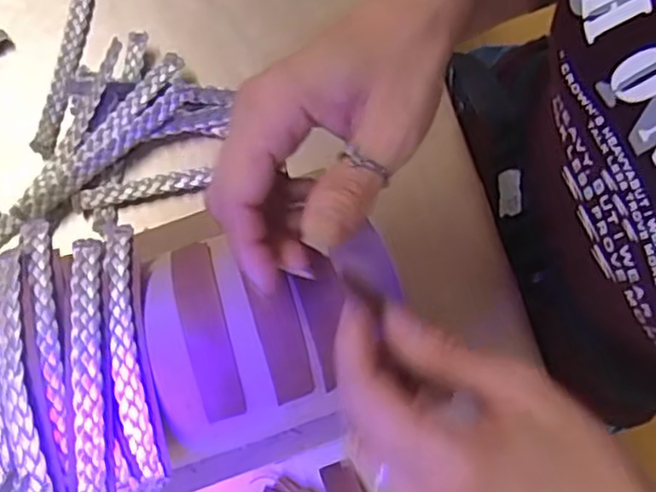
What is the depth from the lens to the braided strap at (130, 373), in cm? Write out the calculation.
Edge pixels: (110, 226), (148, 490)
Real size parallel to the image plane ≈ 12.3 cm
Size in the image = √((148 - 110)² + (490 - 226)²) = 267 px
Focal length ≈ 670 px
Distance = focal length × real size / size in the image = 670 × 12.3 / 267 = 30.9 cm
